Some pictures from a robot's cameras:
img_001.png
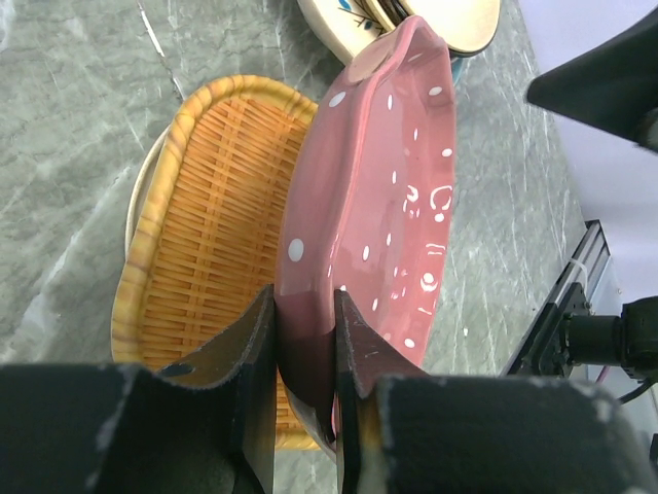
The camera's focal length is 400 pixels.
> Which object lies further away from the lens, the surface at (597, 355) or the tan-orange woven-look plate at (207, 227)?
I think the surface at (597, 355).
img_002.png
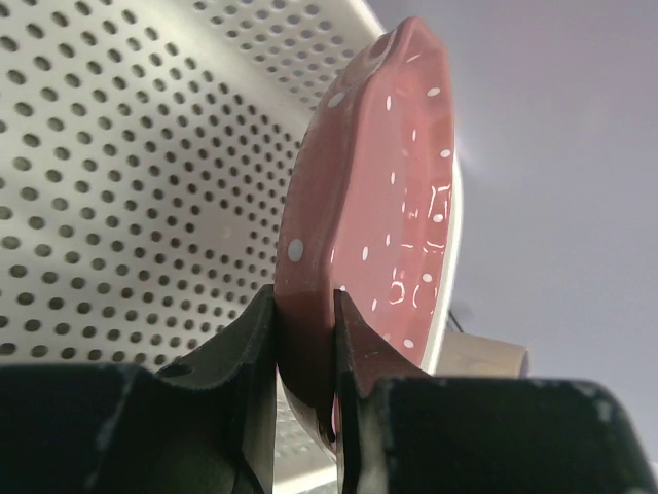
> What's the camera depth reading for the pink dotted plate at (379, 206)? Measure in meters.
The camera is 0.188 metres from the pink dotted plate at (379, 206).
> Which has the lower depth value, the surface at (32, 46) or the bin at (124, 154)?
Closer: the surface at (32, 46)
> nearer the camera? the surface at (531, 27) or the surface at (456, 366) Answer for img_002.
The nearer one is the surface at (531, 27).
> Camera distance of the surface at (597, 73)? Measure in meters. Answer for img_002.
The depth is 0.213 metres.
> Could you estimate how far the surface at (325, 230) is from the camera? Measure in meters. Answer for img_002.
Close to 0.109 metres.
